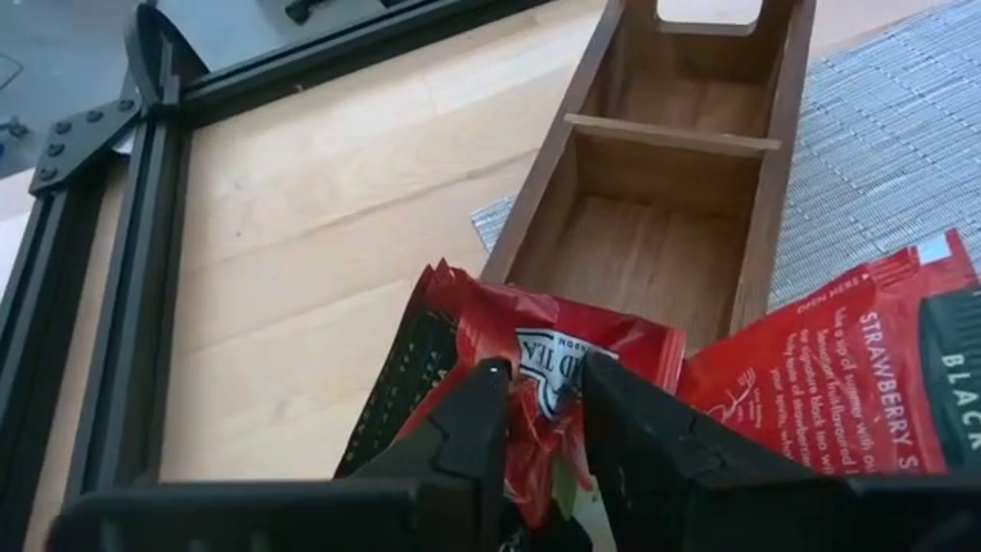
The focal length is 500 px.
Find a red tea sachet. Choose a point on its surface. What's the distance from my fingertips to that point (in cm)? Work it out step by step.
Where the fingertips would meet: at (540, 367), depth ≈ 11.0 cm
Red tea sachet: at (532, 328), depth ≈ 10.4 cm
Forward = object depth - fingertip depth = 10.4 - 11.0 = -0.6 cm
Right of the fingertips ≈ -0.2 cm
Down from the fingertips ≈ -0.9 cm
Total distance = sqrt(forward^2 + right^2 + down^2) = sqrt((-0.6)^2 + (-0.2)^2 + (-0.9)^2) = 1.1 cm
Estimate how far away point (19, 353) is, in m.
0.210
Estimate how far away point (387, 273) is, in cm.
21.6
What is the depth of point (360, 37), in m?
0.287
